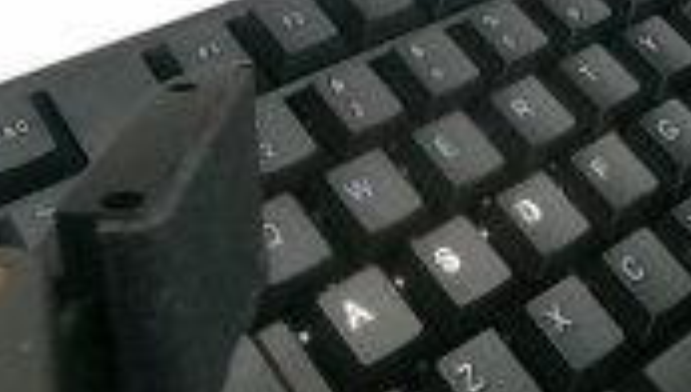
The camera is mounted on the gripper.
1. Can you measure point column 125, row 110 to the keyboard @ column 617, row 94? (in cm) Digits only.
9.4
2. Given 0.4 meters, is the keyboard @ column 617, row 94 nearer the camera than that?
Yes
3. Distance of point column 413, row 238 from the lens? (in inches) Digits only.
5.9
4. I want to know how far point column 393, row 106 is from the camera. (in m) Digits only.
0.161
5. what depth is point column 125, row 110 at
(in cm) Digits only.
15.9
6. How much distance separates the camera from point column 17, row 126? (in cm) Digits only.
15.0
